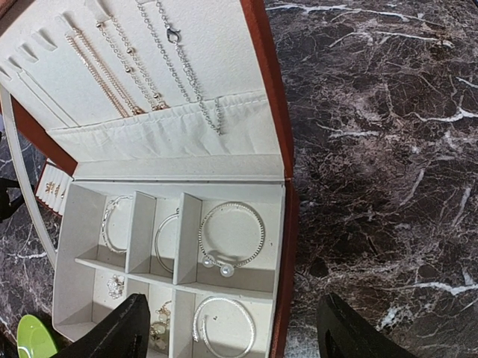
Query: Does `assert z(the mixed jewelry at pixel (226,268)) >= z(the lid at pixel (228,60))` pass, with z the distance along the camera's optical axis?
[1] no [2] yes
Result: [2]
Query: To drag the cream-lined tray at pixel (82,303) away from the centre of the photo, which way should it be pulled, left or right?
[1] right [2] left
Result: [2]
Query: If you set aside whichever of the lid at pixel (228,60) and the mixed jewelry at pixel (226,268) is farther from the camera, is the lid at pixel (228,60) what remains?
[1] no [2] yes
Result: [2]
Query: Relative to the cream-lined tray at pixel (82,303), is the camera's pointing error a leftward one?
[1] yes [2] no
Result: [2]
